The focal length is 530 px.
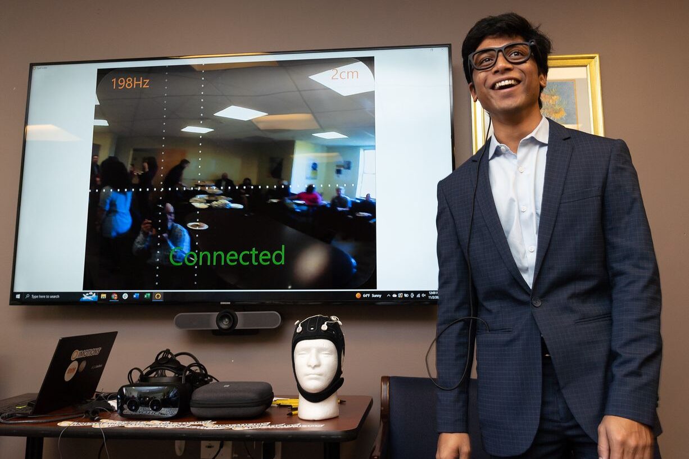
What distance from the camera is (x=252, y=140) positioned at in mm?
2453

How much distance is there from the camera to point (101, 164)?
2.50 metres

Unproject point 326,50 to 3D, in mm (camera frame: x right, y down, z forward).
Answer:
(-83, -836, 2455)

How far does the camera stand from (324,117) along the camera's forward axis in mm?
2436

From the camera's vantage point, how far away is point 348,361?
2.37m

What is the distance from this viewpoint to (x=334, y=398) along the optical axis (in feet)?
5.78

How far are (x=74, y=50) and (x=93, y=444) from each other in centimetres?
195

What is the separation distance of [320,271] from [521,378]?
1263 mm

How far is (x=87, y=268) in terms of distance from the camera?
7.99 feet

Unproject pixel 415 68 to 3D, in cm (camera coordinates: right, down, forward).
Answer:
(32, -74, 241)

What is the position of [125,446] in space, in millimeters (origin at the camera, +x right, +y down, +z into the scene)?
(-1015, 1004, 2436)

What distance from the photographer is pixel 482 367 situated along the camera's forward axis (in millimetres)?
1312

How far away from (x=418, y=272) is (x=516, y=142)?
98 cm

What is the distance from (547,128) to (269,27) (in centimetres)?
171

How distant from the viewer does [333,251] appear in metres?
2.35

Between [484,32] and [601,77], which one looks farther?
[601,77]

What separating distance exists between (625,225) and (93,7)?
2737 mm

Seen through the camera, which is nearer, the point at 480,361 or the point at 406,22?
the point at 480,361

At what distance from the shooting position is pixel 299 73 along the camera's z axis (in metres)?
2.47

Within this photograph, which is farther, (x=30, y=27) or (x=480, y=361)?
(x=30, y=27)

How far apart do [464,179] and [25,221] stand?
211 cm
